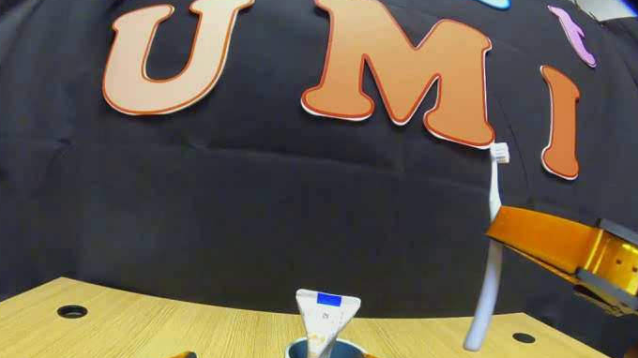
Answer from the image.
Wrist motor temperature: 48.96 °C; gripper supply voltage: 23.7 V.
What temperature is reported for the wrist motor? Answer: The reported wrist motor temperature is 48.96 °C.
Tell me the distance from the viewpoint to the wooden desktop at <46, 348>. Answer: As far as I can tell, the wooden desktop at <46, 348> is 23.0 cm from the camera.
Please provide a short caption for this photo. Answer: An orange gripper finger is seen beside a toothbrush above a wooden table, with large decorative letters on the backdrop.
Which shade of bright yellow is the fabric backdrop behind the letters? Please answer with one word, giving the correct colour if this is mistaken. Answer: Black
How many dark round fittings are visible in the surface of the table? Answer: There are two dark round fittings visible in the surface of the table.
